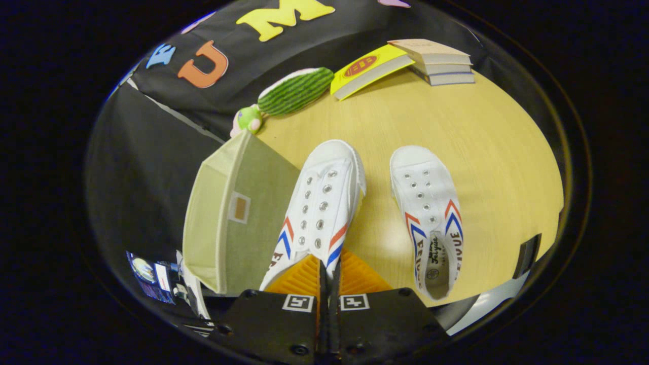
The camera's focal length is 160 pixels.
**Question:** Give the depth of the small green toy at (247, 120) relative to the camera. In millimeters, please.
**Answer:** Around 522 mm.

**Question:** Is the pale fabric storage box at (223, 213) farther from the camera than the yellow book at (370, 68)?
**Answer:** no

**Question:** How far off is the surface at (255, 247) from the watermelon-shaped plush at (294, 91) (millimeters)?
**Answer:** approx 486 mm

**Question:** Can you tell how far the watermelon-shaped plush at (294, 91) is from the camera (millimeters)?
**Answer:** Maybe 420 mm.

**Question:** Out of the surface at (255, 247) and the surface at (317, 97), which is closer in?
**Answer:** Should be the surface at (255, 247).

